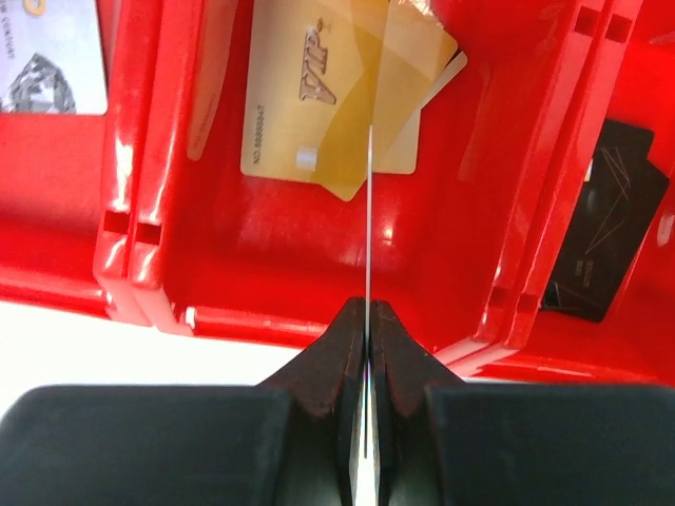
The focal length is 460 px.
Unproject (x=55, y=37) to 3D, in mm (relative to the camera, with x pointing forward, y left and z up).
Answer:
(188, 111, 85)

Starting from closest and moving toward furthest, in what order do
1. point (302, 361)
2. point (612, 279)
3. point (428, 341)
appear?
point (302, 361) < point (428, 341) < point (612, 279)

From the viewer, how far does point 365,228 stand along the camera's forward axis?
8.63 inches

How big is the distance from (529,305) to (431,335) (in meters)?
0.051

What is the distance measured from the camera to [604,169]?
0.219 metres

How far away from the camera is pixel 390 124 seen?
205mm

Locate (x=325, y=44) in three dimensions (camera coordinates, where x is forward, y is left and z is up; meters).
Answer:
(0.195, 0.005, 0.089)

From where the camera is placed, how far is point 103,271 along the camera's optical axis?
143 mm

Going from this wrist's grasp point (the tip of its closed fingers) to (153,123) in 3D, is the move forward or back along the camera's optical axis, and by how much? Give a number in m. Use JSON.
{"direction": "back", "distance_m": 0.021}

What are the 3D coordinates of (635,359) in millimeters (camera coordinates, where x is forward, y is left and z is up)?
(213, -147, -53)

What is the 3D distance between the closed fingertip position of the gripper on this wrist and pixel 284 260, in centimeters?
8.1

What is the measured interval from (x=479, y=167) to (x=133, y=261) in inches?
4.94

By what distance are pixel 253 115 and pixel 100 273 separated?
9.4 centimetres

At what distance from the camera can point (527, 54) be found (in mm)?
151

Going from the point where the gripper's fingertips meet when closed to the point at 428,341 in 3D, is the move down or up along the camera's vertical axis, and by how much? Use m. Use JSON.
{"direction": "down", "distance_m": 0.019}

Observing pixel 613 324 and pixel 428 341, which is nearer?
pixel 428 341

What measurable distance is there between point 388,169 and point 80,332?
164mm

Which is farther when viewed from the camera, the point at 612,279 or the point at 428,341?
the point at 612,279

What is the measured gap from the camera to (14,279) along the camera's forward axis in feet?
0.575

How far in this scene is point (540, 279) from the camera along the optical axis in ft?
0.486

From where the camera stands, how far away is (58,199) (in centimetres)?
20.7

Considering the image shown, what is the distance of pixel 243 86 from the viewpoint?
0.199 meters

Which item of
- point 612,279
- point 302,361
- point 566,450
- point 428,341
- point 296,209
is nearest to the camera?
point 566,450

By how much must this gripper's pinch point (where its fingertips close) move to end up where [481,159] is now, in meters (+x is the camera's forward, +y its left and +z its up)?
(0.025, -0.047, 0.054)

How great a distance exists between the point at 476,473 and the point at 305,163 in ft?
0.609

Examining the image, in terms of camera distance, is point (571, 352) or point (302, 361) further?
point (571, 352)

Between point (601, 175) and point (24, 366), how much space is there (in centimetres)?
29.7
